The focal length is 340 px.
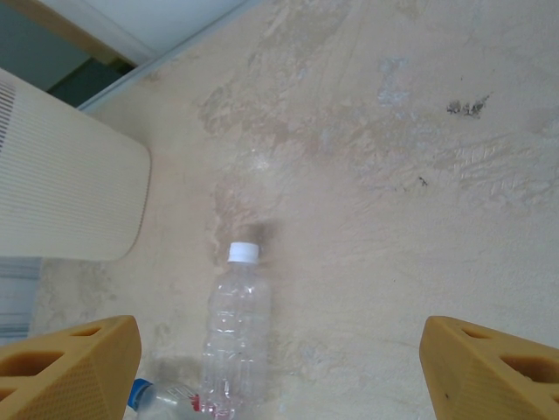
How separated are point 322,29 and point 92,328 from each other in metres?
0.431

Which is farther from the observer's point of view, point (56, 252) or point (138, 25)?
point (138, 25)

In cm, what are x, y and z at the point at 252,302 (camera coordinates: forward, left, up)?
(34.4, 2.5, -9.4)

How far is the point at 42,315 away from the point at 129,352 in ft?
2.320

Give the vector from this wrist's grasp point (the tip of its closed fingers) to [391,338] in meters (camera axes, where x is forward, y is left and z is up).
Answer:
(0.197, -0.097, -0.077)

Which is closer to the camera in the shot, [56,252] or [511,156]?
[511,156]

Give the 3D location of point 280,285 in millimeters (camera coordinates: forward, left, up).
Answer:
(365, -4, -82)

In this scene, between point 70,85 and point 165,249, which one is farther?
point 70,85

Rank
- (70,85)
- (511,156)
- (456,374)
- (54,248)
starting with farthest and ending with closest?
(70,85)
(54,248)
(511,156)
(456,374)

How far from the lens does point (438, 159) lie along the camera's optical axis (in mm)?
305

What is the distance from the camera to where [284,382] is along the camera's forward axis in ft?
1.104

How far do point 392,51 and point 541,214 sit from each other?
8.37 inches

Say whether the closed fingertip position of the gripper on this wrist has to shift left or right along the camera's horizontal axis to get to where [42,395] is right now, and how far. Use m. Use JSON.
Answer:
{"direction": "left", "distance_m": 0.041}

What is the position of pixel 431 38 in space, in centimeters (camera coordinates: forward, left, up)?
(33.7, -15.2, 16.6)

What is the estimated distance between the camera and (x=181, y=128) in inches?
21.14

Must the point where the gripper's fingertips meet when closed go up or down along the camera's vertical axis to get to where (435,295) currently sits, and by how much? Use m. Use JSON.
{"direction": "down", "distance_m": 0.038}

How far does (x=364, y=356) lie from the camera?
0.300 m

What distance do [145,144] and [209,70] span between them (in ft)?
0.548

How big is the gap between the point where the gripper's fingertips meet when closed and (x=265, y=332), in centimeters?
26.8

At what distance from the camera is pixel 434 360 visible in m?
0.087

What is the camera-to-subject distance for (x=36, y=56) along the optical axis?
9.434 feet

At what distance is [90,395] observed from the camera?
0.072 metres

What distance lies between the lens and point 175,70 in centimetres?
58.9

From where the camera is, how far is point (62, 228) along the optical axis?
43.9 cm

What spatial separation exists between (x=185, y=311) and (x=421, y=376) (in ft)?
0.929

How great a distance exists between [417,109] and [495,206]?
0.115 metres

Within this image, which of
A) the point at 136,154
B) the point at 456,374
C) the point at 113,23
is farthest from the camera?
the point at 113,23
